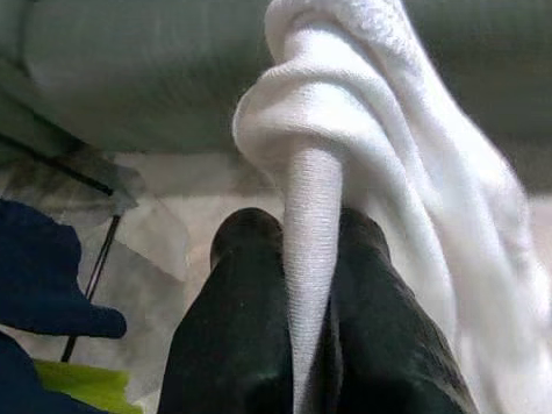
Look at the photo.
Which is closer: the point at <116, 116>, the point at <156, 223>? The point at <116, 116>
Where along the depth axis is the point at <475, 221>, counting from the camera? Approx. 113 mm
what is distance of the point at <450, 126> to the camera Approx. 101 mm
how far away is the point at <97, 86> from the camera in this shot Approx. 803 mm
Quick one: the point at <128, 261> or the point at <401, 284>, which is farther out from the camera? The point at <128, 261>
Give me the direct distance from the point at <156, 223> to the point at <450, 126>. Approx. 1008 mm
